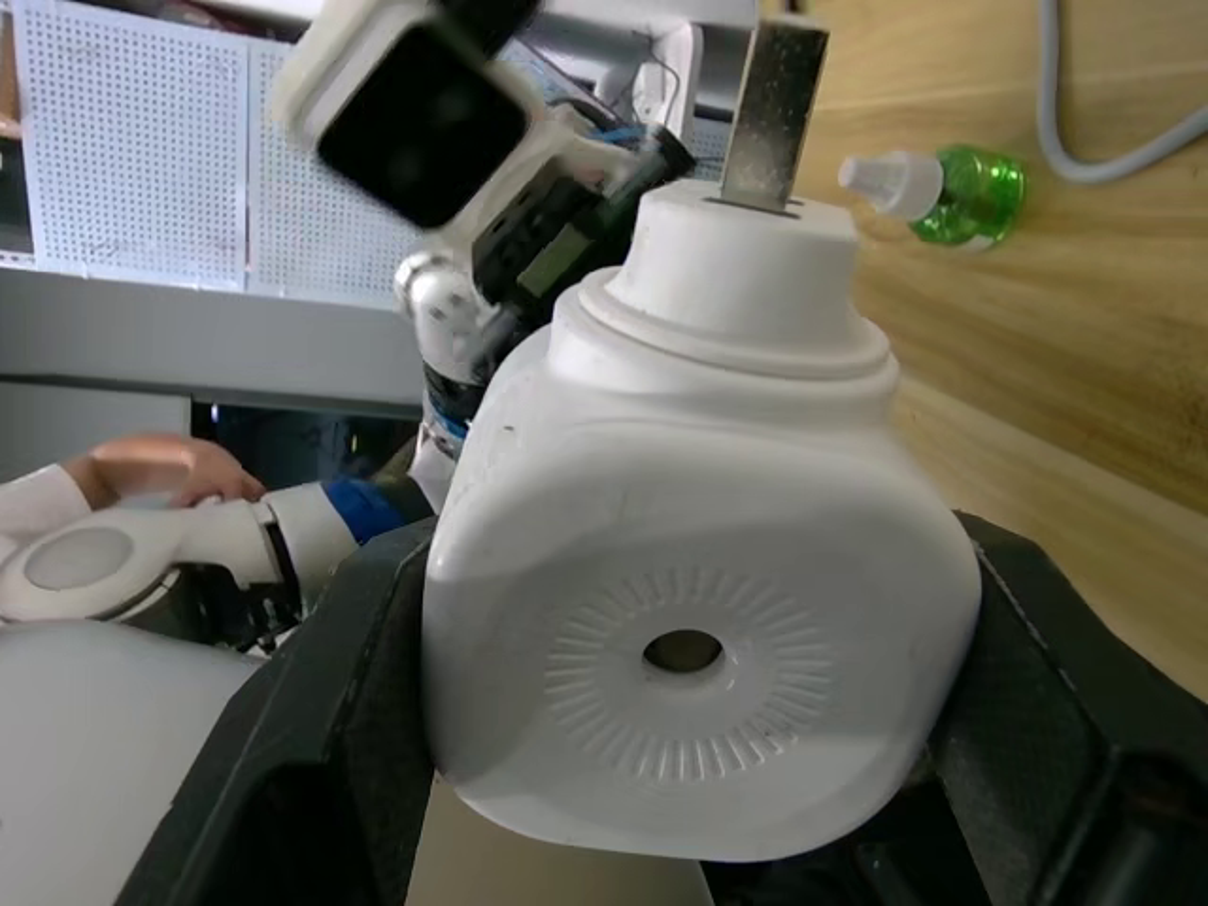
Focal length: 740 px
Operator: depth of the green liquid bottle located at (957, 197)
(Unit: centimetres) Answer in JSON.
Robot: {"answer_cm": 32.6}
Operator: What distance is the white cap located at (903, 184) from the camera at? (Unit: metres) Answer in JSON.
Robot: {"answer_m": 0.321}
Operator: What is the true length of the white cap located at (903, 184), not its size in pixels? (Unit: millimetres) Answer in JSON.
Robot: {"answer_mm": 46}
